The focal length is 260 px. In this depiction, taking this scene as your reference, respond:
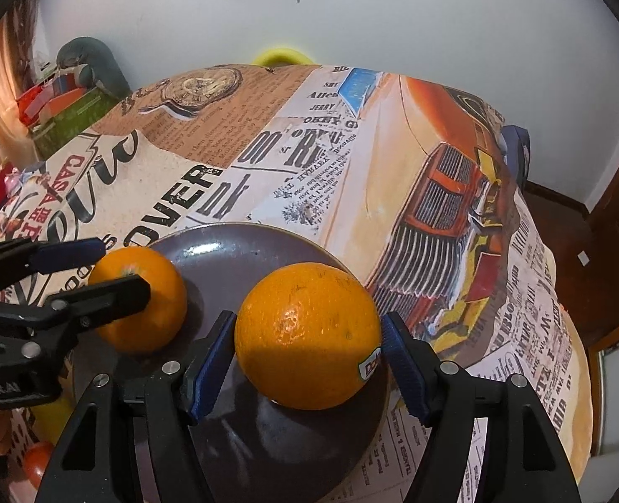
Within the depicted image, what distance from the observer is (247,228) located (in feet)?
0.601

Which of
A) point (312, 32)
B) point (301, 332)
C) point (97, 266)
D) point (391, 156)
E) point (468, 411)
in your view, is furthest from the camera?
point (312, 32)

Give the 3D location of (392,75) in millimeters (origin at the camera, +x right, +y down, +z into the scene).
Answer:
(124, -262, 304)

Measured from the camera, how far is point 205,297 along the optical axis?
0.156 meters

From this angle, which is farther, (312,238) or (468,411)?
(312,238)

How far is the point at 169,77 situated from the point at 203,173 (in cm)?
27.8

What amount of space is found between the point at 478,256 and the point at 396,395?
0.127m

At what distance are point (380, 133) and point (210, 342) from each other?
9.67 inches

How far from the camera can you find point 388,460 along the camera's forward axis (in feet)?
0.318

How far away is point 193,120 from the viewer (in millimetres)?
285

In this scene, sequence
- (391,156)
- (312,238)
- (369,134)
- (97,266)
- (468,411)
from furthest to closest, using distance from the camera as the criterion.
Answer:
1. (369,134)
2. (391,156)
3. (312,238)
4. (97,266)
5. (468,411)

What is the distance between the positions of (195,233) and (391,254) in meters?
0.144

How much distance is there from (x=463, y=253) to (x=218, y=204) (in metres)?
0.213

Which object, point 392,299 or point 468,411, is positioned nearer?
point 468,411

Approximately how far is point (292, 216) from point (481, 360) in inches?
6.91

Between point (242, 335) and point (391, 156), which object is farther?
point (391, 156)

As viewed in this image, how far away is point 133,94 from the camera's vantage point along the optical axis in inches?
12.15

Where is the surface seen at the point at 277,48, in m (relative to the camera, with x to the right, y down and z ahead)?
(-0.134, -0.864, 0.839)

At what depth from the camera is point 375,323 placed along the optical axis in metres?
0.102

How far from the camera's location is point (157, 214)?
0.692 ft

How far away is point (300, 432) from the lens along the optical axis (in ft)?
0.354

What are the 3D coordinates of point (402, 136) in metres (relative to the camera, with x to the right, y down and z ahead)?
(0.096, -0.119, 0.234)

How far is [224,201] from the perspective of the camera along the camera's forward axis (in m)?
0.223
